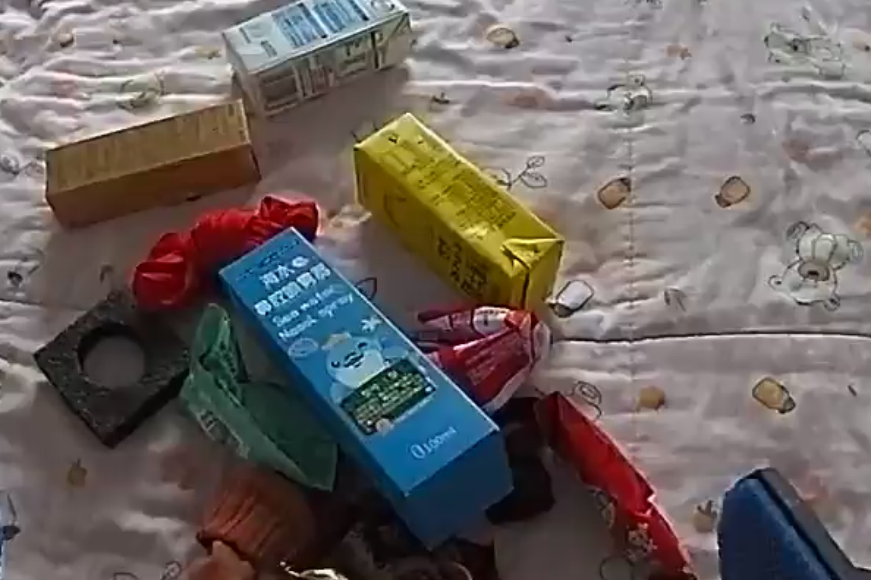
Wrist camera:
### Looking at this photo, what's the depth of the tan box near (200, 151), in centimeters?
It's 51.0 centimeters away.

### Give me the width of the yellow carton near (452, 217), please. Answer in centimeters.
My estimate is 5.6 centimeters.

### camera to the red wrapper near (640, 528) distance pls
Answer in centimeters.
About 36.4 centimeters from the camera.

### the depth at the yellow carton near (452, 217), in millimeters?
Its depth is about 448 millimeters.

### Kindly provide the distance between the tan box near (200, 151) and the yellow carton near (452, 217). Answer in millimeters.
approx 155 millimeters

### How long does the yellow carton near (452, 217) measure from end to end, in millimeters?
Roughly 127 millimeters.

